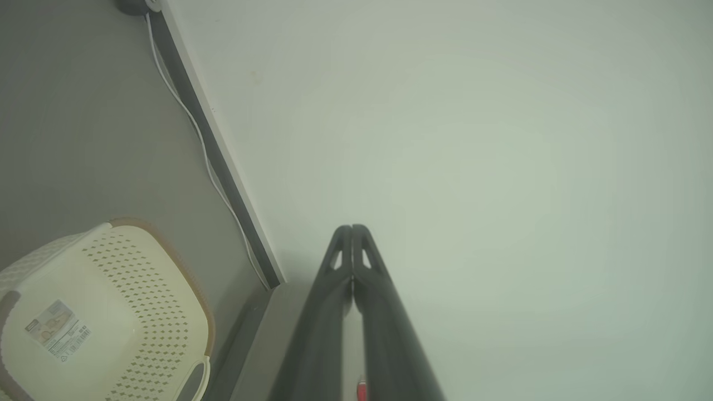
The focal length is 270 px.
The spot at pixel column 279, row 267 sits 100.1 cm from the camera.
distance from the basket at column 140, row 290 to the spot at pixel column 279, row 267 is roughly 54.6 cm
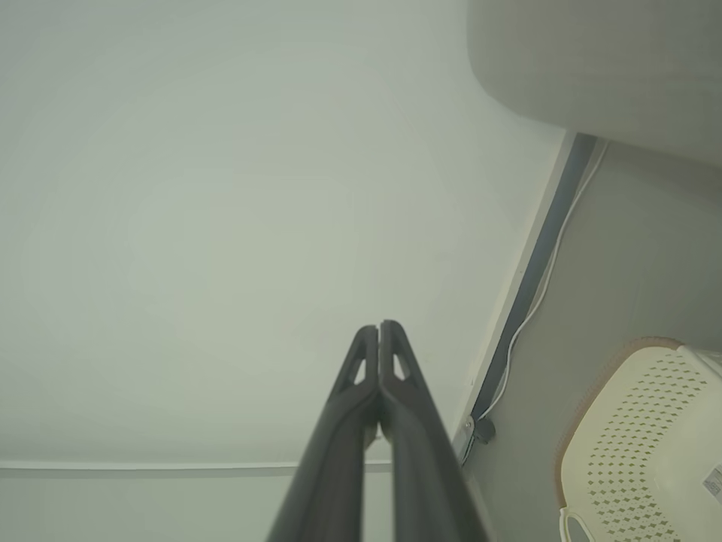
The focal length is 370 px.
The seat at column 686, row 83 sits 18.0 cm from the camera.
distance from the seat at column 686, row 83 to the basket at column 648, row 422 is roughly 48.4 cm
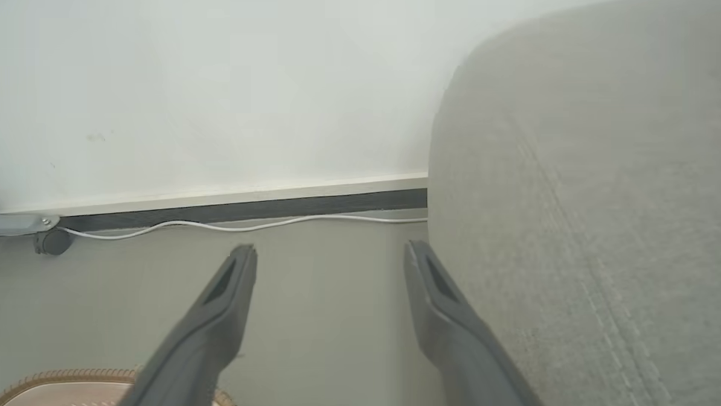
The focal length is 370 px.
The spot at pixel column 419, row 74 sits 54.5 cm from the camera.
distance from the small dark wheel at column 52, row 240 to the wall at column 221, row 36 is roughly 59.7 cm
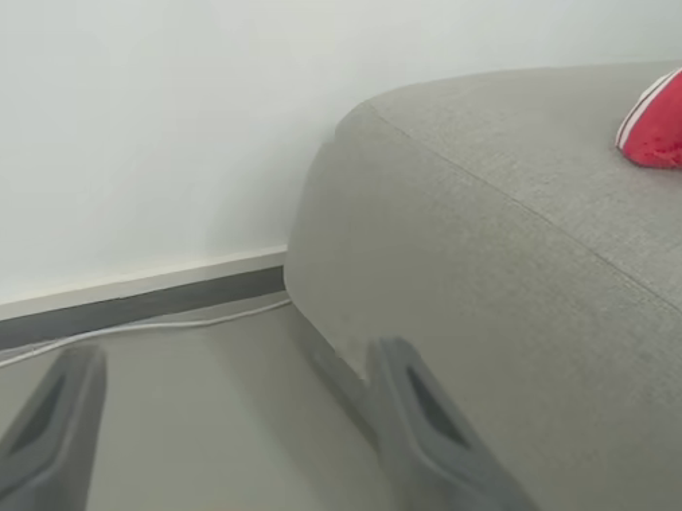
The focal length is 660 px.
The spot at pixel column 519, row 57 sits 96.2 cm from the camera.
distance from the spot at pixel column 76, row 276 to the spot at pixel column 238, row 236 is roughly 21.8 cm
